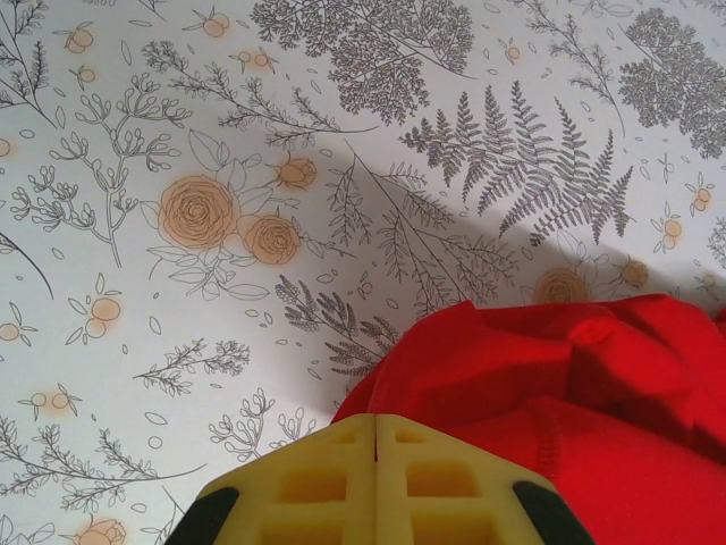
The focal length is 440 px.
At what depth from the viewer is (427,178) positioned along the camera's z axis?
0.849ft

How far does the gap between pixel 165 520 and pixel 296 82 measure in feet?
0.778

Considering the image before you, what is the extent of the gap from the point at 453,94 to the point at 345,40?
0.072 meters

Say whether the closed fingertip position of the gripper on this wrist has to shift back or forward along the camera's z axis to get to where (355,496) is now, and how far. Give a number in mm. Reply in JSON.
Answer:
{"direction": "back", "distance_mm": 32}

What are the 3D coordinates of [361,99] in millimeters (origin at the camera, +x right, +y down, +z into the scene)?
(-3, -101, 255)

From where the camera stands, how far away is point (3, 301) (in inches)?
8.15

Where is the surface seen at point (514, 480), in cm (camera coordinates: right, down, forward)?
(2.2, 3.0, 6.4)

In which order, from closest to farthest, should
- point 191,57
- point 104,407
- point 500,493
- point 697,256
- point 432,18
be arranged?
point 500,493 → point 104,407 → point 191,57 → point 432,18 → point 697,256

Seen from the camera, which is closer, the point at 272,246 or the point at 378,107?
the point at 272,246

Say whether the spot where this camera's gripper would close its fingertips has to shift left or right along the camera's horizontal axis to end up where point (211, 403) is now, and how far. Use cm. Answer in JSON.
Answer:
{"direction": "left", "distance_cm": 8.0}

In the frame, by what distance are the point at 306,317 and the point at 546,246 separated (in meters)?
0.151

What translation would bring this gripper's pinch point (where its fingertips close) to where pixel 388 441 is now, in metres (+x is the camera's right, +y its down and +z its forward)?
(0.002, -0.005, -0.017)

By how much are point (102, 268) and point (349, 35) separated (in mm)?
188

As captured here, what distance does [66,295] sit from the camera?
21.3 centimetres

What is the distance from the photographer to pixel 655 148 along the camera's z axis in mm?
296

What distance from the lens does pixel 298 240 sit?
23.9 cm

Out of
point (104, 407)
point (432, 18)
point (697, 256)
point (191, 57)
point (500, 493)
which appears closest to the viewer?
point (500, 493)

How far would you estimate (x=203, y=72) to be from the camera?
23.8 centimetres

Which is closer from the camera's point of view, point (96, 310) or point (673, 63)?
point (96, 310)

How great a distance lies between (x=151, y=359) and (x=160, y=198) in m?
0.082

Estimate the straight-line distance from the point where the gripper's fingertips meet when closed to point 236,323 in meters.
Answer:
0.151

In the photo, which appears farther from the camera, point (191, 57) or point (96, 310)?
point (191, 57)

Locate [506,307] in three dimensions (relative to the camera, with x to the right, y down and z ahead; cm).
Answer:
(8.2, 2.0, 26.0)

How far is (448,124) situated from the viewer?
0.265 m

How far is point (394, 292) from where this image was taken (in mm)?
247

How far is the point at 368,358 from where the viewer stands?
0.240 meters
